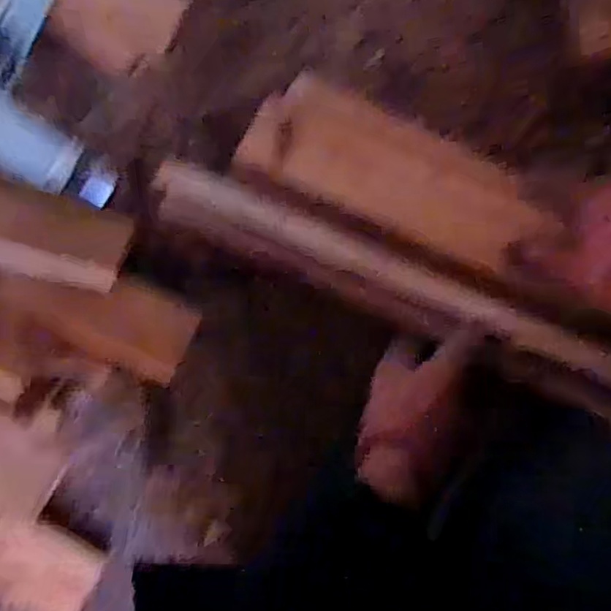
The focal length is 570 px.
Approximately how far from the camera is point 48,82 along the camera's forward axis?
0.557m

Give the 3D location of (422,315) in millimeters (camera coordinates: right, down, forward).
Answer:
(90, 8, 436)

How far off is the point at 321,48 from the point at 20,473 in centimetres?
52.8

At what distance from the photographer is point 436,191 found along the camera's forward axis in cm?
48.9

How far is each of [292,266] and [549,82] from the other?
29.7 cm

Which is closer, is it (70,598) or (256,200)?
(256,200)

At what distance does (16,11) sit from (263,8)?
0.257 metres

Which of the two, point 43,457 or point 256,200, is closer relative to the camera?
point 256,200

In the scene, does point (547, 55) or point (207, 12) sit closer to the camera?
point (547, 55)

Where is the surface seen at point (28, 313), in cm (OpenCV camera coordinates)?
(-26.4, 0.8, 54.3)

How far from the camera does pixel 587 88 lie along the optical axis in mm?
522

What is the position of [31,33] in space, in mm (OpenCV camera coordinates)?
(-230, -229, 480)

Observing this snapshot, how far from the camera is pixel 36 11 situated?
18.81 inches

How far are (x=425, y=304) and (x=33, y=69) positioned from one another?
1.408 ft

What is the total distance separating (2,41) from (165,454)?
38.7 centimetres

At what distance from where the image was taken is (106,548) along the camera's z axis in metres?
0.558

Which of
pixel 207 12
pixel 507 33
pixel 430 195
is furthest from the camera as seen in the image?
pixel 207 12

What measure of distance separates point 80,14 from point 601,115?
0.515 meters

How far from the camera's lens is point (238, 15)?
2.016 ft

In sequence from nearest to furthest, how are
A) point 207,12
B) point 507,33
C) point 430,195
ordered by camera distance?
point 430,195, point 507,33, point 207,12

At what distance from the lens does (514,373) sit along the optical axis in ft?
1.359

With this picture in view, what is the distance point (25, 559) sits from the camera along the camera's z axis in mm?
543

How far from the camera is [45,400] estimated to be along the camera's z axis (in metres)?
0.566
